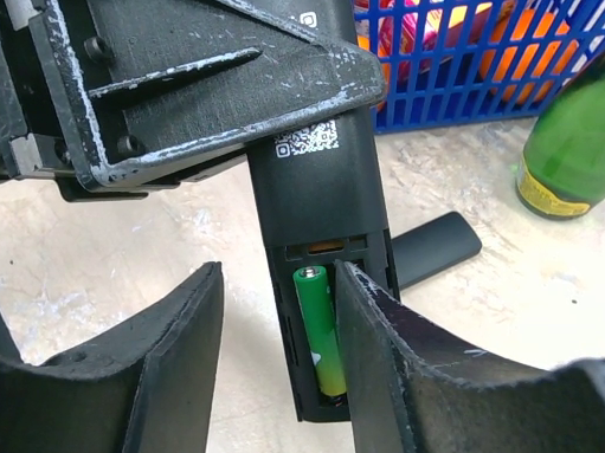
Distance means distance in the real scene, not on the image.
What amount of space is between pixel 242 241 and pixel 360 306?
11.22 inches

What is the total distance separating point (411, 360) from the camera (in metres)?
0.072

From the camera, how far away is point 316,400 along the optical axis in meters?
0.154

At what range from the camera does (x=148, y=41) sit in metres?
0.130

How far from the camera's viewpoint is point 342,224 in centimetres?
13.7

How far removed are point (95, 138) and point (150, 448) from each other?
0.080 metres

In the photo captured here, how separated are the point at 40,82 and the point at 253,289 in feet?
0.840

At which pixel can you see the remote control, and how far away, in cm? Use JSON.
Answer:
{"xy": [315, 161], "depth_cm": 13.6}

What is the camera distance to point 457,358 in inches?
2.89

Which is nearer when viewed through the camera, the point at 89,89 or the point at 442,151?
the point at 89,89

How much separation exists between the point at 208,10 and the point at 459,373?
0.372ft

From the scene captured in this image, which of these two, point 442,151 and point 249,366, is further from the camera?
point 442,151

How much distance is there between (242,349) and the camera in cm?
34.1

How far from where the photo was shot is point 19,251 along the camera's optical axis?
1.312 ft

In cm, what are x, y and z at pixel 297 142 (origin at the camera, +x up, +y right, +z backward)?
(2.5, -0.1, -13.6)

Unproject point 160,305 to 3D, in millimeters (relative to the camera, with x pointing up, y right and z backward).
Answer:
(-18, -32, -103)

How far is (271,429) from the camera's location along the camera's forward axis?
1.025 ft

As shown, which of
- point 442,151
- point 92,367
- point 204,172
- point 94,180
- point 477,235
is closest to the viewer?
point 92,367
